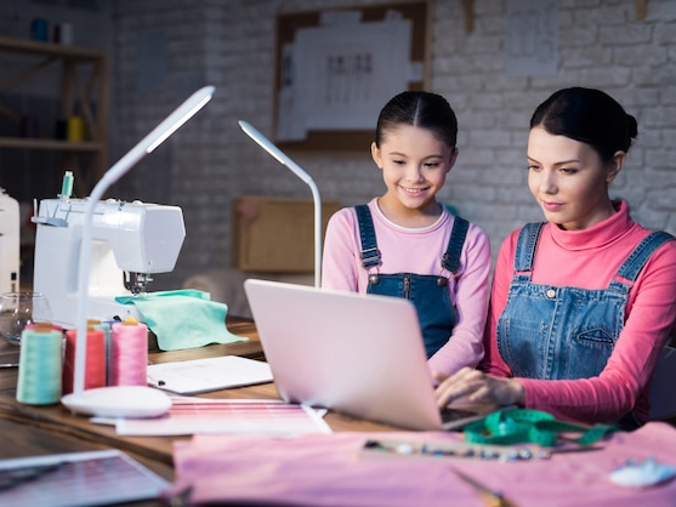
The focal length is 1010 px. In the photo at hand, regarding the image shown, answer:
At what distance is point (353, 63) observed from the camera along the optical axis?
5.22 metres

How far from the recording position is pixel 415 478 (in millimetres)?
1250

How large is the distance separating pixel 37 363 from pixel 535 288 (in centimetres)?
100

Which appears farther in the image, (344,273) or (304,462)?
(344,273)

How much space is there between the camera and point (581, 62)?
4475 mm

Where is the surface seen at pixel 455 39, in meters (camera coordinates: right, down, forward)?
(0.57, -1.03, 4.89)

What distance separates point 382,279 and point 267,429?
68cm

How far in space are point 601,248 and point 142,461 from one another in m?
1.06

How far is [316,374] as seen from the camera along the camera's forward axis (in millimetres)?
1609

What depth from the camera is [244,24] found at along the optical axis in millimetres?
5752

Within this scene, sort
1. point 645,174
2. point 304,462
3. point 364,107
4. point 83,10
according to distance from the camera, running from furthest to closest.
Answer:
point 83,10 > point 364,107 > point 645,174 > point 304,462

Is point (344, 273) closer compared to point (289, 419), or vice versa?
point (289, 419)

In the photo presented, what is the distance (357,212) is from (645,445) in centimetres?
91

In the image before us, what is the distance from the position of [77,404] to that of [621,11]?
11.4 feet

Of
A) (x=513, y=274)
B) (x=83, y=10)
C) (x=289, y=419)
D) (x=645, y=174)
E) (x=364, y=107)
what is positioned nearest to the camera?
(x=289, y=419)

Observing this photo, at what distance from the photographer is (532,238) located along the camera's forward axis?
7.03 ft

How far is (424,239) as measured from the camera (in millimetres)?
2116

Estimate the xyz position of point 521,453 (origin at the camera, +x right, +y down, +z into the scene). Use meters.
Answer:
(0.25, 0.27, 1.37)

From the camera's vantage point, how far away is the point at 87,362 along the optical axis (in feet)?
5.47

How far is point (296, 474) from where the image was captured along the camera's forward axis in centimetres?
126

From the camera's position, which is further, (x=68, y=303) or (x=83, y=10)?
(x=83, y=10)

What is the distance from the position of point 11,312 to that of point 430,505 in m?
1.30

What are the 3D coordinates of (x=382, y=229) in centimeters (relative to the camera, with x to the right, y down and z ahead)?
(10, -5, 215)
